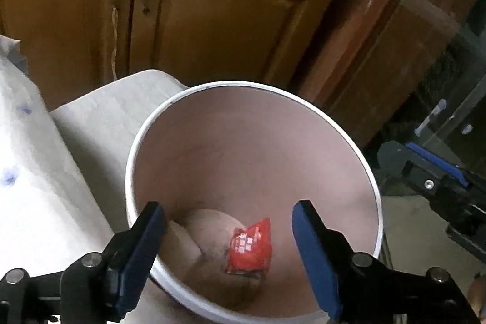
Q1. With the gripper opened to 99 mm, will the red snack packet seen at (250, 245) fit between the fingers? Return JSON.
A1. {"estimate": true}

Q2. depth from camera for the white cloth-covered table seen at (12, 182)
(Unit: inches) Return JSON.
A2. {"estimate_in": 6.1}

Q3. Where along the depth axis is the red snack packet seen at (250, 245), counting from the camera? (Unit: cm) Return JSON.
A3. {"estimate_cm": 33.0}

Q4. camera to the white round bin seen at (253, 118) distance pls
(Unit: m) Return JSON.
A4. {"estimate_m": 0.280}

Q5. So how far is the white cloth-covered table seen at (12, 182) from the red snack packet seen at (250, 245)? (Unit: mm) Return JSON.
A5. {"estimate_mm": 273}

